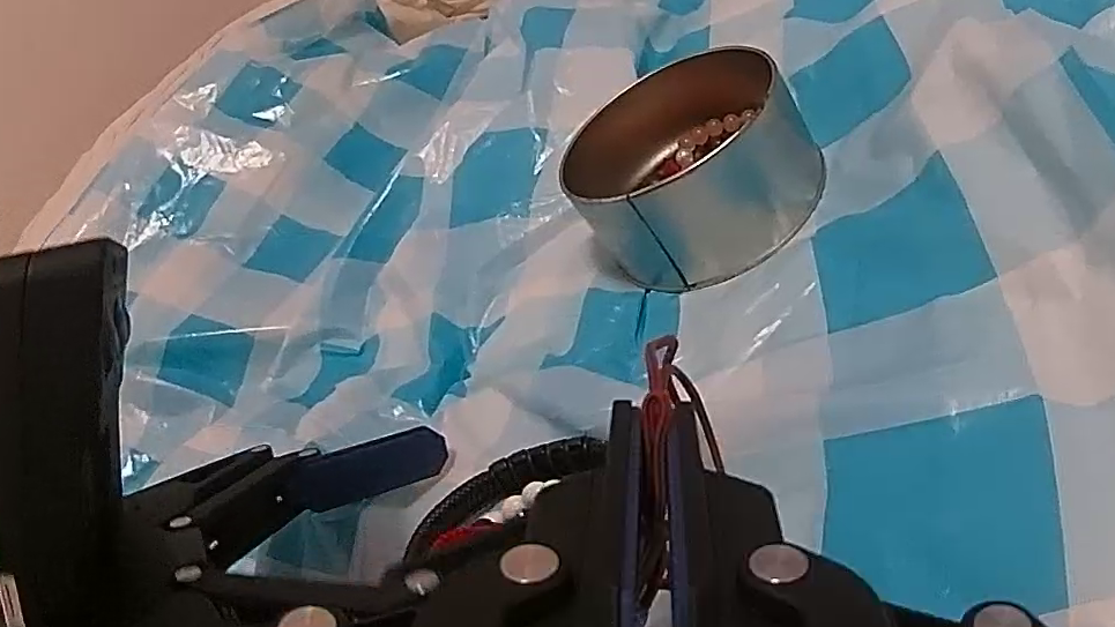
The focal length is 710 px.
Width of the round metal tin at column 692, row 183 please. 3.6 inches.
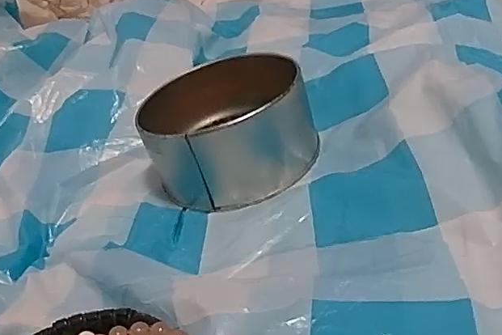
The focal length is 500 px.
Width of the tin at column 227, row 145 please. 3.6 inches.
